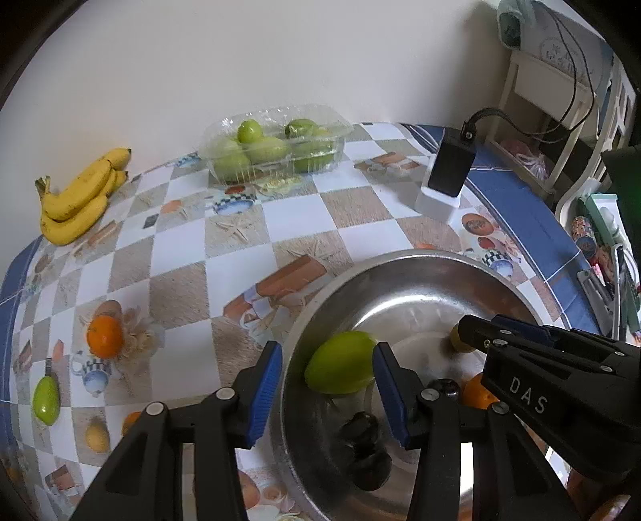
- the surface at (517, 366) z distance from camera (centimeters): 6.2
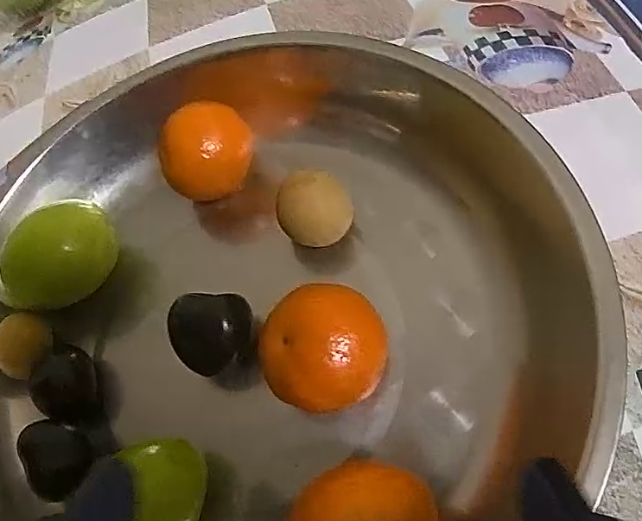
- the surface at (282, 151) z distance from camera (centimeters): 20.2
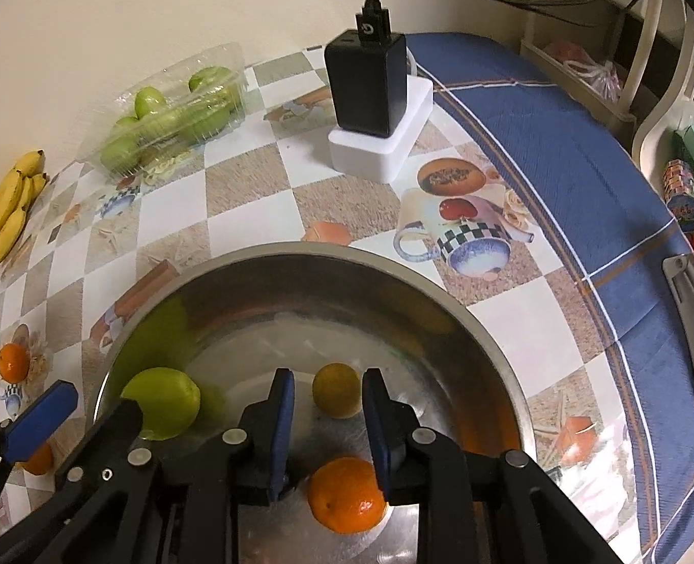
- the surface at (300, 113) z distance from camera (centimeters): 25.3
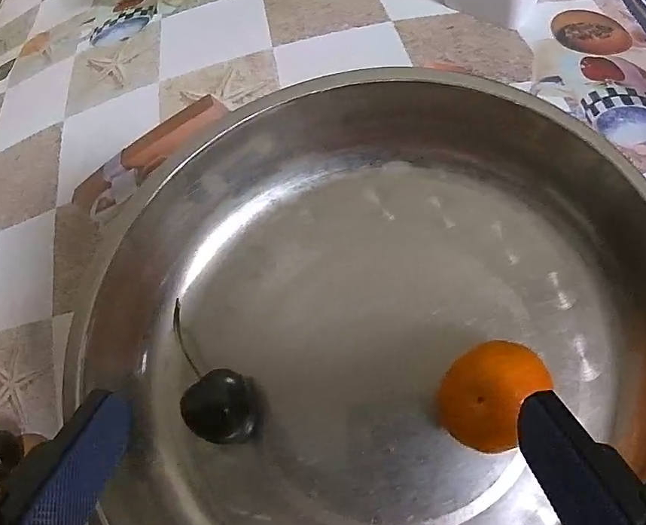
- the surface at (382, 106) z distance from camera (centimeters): 17.5
